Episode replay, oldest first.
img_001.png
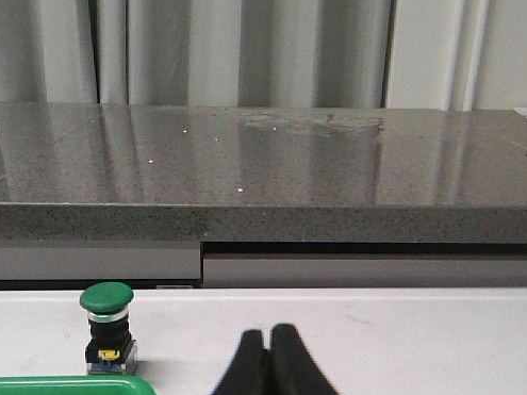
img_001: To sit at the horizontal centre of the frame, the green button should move right.
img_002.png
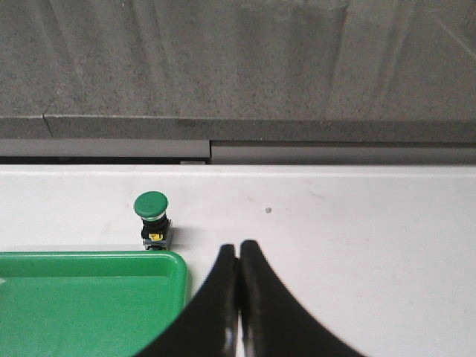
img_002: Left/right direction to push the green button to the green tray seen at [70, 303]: left.
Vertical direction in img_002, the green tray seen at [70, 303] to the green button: up.
